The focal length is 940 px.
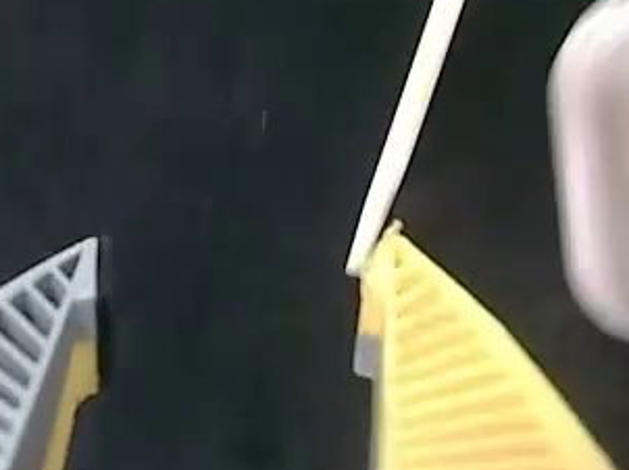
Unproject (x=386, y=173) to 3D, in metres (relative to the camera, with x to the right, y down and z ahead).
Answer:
(0.015, -0.013, 0.203)

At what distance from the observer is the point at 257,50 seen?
19.2 cm

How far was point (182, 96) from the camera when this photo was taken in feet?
0.633

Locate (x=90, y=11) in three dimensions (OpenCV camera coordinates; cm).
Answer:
(-4.5, -4.5, 18.6)

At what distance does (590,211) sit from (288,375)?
0.071 metres

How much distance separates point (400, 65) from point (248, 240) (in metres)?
0.048

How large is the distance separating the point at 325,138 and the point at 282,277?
3.2 cm

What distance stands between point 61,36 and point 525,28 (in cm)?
9.4

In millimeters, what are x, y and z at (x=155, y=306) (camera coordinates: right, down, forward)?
(-34, 16, 205)

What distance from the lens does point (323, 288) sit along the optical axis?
0.208 meters

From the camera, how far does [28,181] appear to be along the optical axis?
0.636ft

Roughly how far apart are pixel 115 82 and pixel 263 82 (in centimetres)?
3.1

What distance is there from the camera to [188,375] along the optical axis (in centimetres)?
21.0

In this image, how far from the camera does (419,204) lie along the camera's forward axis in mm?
206

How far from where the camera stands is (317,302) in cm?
20.9

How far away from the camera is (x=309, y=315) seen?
20.9 cm

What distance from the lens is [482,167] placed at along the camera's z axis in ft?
0.672
